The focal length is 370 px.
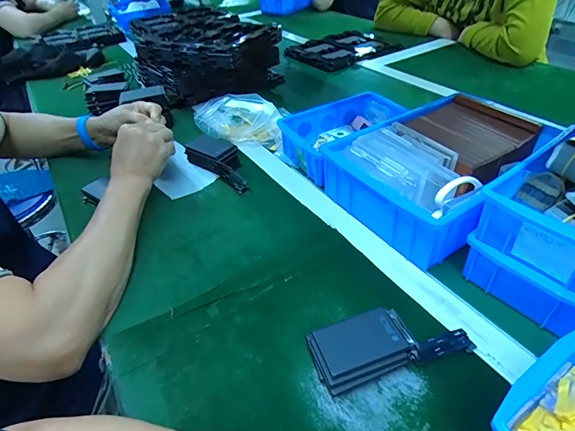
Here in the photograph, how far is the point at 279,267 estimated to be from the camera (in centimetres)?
44.7

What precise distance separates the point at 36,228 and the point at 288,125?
1.052 metres

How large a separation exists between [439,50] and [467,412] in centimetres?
100.5

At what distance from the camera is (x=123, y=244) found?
41.5 centimetres

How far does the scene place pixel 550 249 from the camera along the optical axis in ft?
1.062

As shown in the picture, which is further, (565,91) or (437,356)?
(565,91)

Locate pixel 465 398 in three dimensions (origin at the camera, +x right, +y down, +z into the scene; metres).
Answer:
(0.154, 0.159, 0.319)

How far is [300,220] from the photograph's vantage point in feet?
1.707

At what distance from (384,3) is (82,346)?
128.7 cm

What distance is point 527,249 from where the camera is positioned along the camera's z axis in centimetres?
34.1

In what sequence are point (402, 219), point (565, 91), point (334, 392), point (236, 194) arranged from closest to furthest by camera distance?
point (334, 392) → point (402, 219) → point (236, 194) → point (565, 91)

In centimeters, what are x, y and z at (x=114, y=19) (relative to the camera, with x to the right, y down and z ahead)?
(-77.4, -87.6, 164.0)

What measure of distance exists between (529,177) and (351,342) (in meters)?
0.246

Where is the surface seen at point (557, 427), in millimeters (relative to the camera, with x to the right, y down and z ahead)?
(202, 159, 276)

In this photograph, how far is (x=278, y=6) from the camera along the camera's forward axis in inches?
61.55

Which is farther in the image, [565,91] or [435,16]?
[435,16]

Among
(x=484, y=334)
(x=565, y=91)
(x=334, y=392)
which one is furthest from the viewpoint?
(x=565, y=91)

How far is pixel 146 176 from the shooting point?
19.98 inches

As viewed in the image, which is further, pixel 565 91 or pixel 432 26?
pixel 432 26

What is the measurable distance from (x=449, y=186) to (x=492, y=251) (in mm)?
92

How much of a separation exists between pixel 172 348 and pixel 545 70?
39.64 inches

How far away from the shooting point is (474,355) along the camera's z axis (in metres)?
0.346

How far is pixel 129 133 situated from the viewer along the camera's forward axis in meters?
0.495
